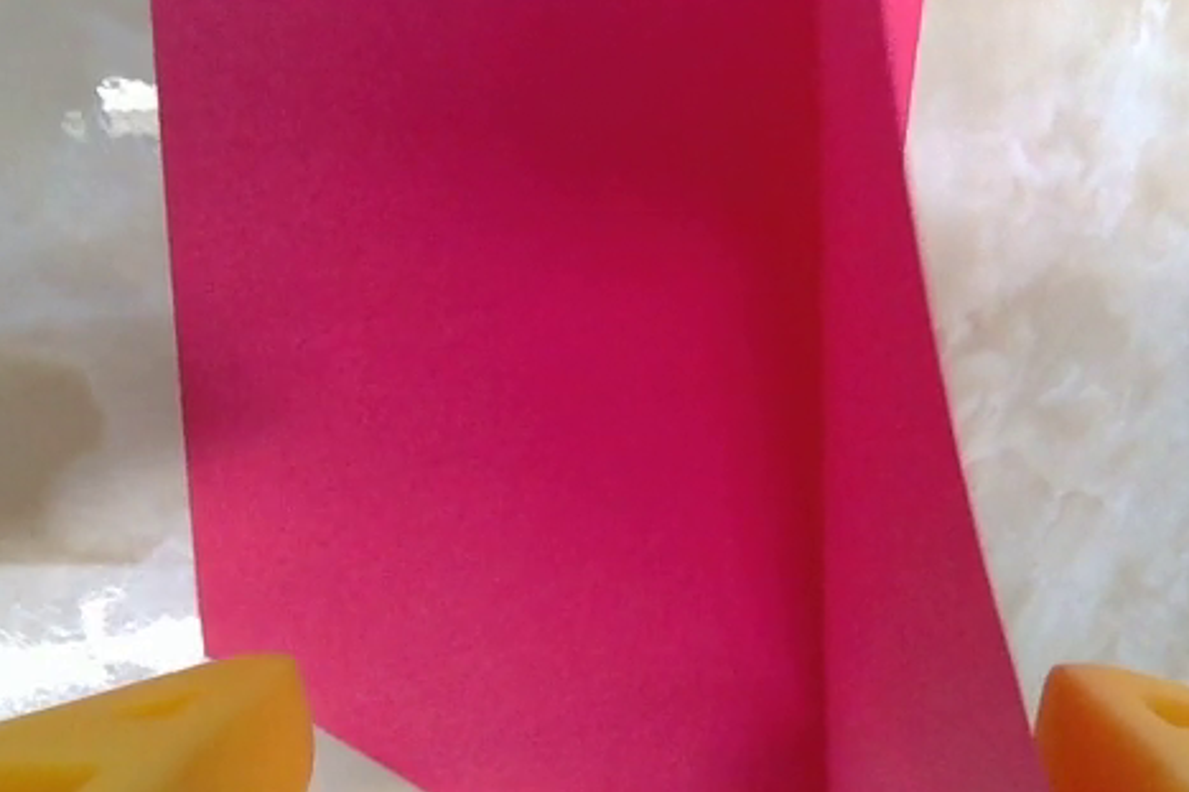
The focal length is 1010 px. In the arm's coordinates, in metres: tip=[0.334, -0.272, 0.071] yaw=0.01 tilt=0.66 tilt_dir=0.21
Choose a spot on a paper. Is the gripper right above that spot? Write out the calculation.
Paper: pixel (571, 446)
Going straight down, the gripper lands at: (434, 497)
Gap right in the picture ≈ 0.020 m
Gap up in the picture ≈ 0.003 m
Picture right, in the arm's axes = (cos(yaw), sin(yaw)) = (cos(0.01), sin(0.01)) = (1.000, 0.010)
Picture up, in the arm's axes = (-sin(yaw), cos(yaw)) = (-0.010, 1.000)
Move = gap right × picture right + gap up × picture up = 0.020 × (1.000, 0.010) + 0.003 × (-0.010, 1.000) = (0.020, 0.003) m
Goal = tip + move = (0.334, -0.272) + (0.020, 0.003) = (0.354, -0.269) m
Length of the move = √(0.020² + 0.003²) = 0.02022 m
Lined up (within 0.02 m)? 0.02022 ≥ 0.02, so no
